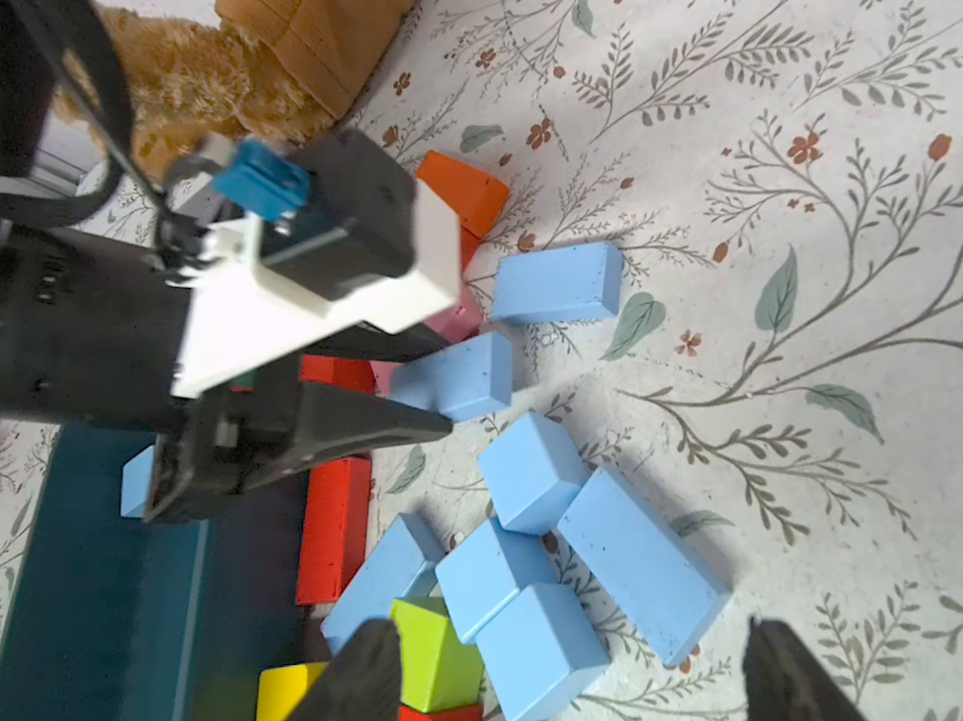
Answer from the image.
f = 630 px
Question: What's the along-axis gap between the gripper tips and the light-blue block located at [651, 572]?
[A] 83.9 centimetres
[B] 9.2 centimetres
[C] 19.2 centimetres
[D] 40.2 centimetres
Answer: B

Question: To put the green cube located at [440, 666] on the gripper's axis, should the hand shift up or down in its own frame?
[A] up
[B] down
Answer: B

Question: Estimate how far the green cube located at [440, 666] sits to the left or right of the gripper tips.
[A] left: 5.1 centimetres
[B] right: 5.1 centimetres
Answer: A

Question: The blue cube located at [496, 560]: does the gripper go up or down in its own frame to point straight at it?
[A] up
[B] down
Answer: B

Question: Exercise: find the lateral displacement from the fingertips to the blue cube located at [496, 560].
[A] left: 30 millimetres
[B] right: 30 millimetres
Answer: A

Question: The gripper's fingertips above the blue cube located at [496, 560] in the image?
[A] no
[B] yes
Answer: A

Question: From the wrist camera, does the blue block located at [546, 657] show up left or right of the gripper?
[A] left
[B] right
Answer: A

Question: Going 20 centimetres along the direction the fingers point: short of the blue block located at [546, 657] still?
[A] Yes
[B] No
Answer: B

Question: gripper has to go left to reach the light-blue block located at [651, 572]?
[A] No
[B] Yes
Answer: A

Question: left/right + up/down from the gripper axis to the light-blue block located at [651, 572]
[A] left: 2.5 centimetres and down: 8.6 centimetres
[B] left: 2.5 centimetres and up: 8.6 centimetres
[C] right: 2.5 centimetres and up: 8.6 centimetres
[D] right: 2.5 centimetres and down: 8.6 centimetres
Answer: D

